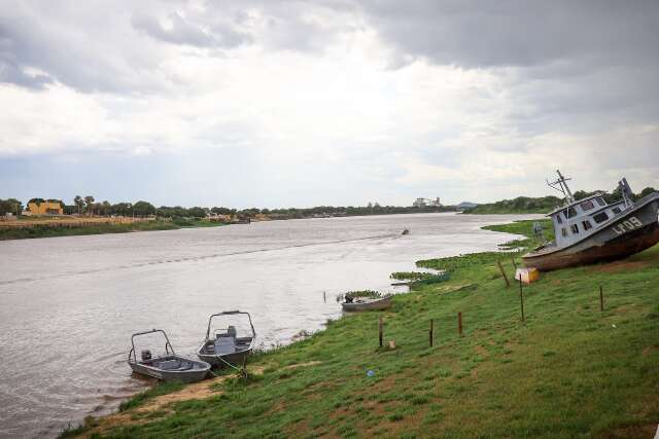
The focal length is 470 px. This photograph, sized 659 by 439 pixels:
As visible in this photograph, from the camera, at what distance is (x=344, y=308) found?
3978 cm

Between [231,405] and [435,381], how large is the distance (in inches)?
355

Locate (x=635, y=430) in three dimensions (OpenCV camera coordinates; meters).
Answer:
(5.96, 4.10, 9.14)

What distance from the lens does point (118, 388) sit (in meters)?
26.0

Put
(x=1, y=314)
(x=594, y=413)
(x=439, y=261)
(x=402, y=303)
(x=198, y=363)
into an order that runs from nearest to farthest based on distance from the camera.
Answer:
(x=594, y=413) < (x=198, y=363) < (x=402, y=303) < (x=1, y=314) < (x=439, y=261)

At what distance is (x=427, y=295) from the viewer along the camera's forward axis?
40.7 m

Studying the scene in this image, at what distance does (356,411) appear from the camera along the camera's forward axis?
14805 mm

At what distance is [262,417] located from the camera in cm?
1717

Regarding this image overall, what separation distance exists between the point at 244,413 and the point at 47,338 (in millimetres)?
27527

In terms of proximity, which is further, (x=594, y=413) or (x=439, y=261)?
(x=439, y=261)

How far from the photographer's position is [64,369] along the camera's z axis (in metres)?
29.6

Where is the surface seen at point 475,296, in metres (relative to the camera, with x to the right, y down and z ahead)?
(10.20, 5.40, 32.91)

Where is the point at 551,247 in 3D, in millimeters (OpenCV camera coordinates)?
(16415, 2057, 34781)

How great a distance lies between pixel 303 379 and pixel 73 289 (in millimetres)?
53330

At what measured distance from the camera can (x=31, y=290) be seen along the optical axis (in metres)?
62.5

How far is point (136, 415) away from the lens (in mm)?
20453

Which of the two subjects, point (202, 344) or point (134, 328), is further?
point (134, 328)

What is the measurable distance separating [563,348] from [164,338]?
99.7 ft

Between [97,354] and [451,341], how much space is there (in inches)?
984

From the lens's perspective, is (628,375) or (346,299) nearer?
(628,375)

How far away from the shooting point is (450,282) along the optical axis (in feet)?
157

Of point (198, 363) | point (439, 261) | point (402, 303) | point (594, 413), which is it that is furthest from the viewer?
point (439, 261)

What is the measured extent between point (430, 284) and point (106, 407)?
34.0 meters
